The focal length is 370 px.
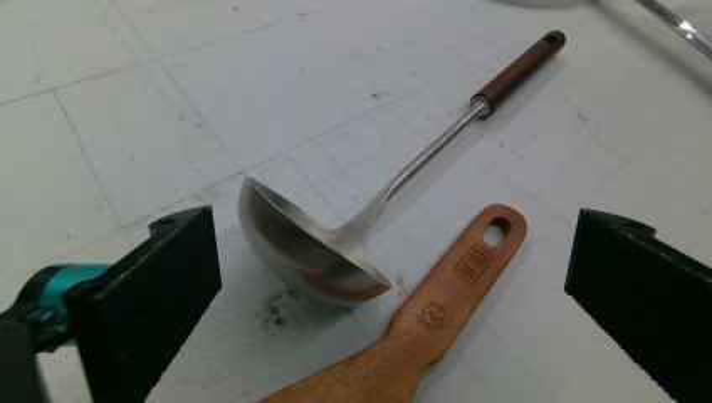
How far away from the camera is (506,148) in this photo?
22.9 centimetres

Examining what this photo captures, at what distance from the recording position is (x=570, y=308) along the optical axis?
169mm

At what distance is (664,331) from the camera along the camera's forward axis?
0.067 metres

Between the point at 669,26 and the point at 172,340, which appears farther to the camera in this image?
the point at 669,26

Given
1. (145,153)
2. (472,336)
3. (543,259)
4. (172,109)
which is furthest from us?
(172,109)

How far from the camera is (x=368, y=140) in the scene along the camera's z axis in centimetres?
22.4

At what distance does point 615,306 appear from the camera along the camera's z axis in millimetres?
79

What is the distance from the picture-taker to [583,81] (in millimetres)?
282

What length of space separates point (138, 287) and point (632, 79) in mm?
362

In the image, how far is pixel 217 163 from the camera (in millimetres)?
204

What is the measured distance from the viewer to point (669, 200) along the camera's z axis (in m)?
0.215

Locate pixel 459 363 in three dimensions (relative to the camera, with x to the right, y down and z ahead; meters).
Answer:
(0.043, 0.067, 0.151)

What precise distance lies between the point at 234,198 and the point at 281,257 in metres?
0.085

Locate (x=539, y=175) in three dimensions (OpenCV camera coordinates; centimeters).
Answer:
(11.0, -1.6, 21.8)

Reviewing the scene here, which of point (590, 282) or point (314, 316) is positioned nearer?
point (590, 282)

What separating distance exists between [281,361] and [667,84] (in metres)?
0.352

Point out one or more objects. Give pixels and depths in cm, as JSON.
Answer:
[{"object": "ladle bowl", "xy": [303, 252], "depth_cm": 11.6}]

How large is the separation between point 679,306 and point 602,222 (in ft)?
0.078
